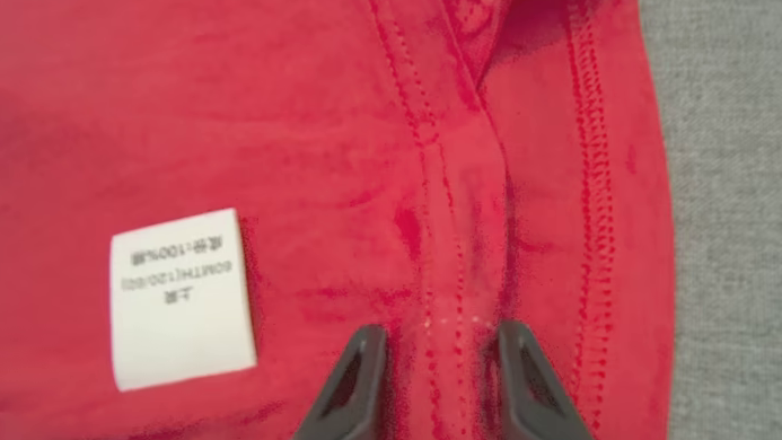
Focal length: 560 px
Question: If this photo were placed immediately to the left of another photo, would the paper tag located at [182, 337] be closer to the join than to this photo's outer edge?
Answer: no

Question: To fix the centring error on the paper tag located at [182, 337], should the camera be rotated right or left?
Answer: left

